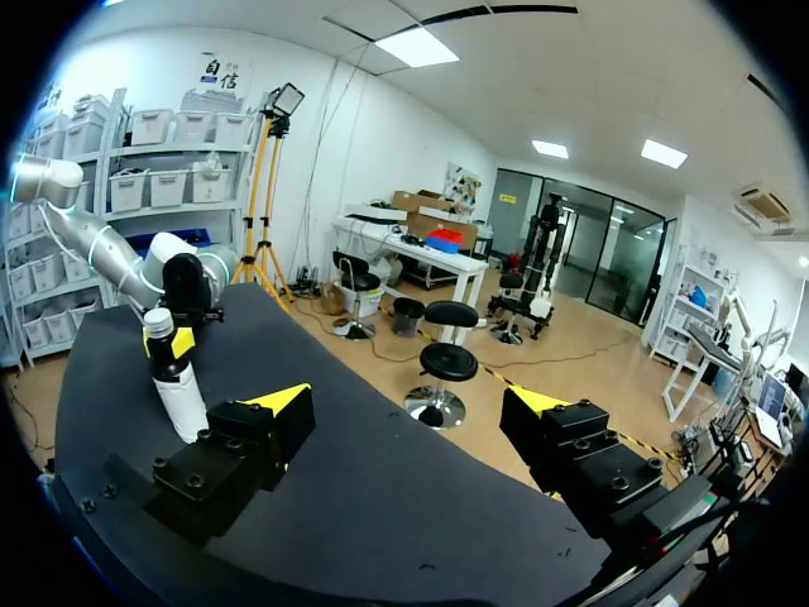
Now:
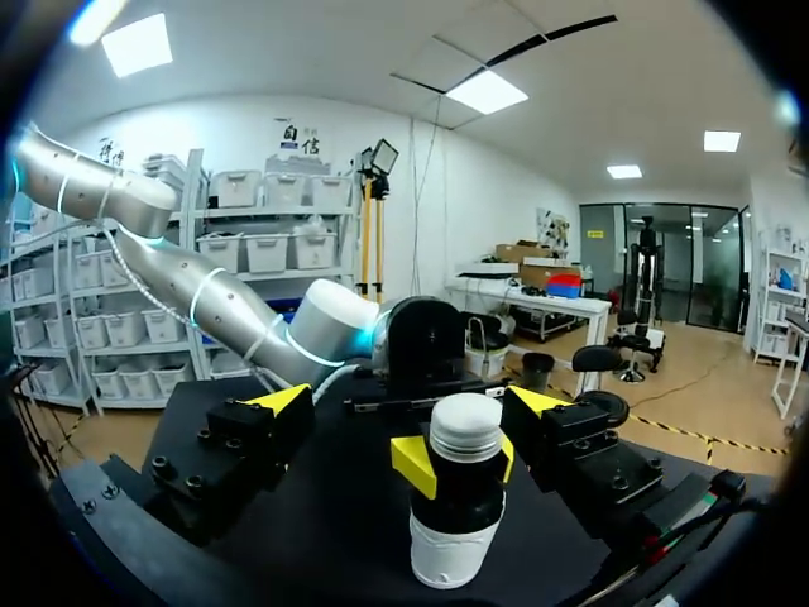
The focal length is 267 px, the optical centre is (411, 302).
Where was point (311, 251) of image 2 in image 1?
[206, 186]
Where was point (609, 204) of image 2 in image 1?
[529, 174]
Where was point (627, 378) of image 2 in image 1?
[504, 339]
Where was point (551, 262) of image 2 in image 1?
[446, 216]
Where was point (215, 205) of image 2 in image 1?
[129, 142]
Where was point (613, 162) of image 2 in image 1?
[541, 138]
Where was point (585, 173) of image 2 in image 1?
[510, 141]
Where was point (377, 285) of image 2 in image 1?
[265, 219]
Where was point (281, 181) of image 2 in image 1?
[189, 119]
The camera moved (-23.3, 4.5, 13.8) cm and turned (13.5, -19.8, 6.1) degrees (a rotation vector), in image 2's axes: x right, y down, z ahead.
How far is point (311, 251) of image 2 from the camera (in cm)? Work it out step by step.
Match in image 1: (206, 186)
Lens distortion: too large to triangulate
Estimated depth ≈ 155.3 cm
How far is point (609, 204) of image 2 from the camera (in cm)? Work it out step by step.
Match in image 1: (529, 174)
Lens distortion: too large to triangulate
Estimated depth ≈ 369.8 cm
